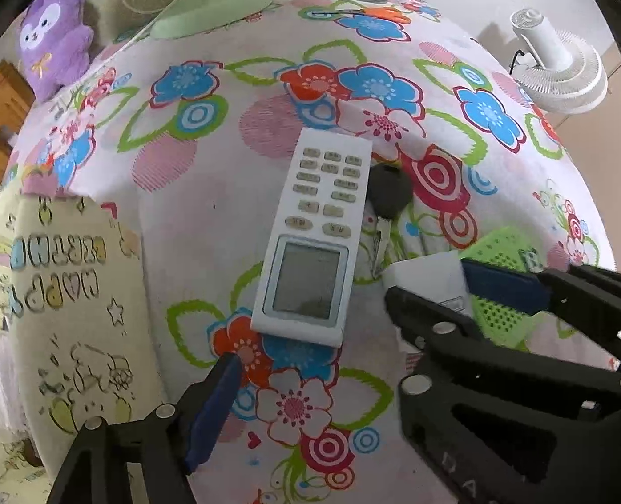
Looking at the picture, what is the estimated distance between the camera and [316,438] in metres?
0.123

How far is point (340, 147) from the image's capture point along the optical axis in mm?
152

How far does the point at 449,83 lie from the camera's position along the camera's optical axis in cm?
20.8

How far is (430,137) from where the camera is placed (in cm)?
18.3

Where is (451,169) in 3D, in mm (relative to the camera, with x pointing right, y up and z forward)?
(101, 63, 174)

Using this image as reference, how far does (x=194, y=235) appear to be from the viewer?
15.5cm

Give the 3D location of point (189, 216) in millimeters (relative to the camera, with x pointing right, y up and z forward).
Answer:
(-75, 24, 158)

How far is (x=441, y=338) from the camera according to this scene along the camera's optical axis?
0.074 meters

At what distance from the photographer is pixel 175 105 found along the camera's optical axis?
189 mm

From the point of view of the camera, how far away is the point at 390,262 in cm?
15.2

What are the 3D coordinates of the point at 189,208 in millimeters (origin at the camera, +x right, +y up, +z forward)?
(-76, 29, 160)

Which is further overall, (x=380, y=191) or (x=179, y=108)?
(x=179, y=108)

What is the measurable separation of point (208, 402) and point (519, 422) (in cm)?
8.7

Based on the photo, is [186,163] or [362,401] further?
[186,163]

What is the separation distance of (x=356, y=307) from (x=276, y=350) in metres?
0.049

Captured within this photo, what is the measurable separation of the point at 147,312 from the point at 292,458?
0.386ft

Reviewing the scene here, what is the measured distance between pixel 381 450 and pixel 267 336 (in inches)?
3.66

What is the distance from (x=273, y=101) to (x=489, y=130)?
189 millimetres

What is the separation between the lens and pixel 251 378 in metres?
0.132

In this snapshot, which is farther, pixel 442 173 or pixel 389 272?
pixel 442 173

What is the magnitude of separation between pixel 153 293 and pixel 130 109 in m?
0.187
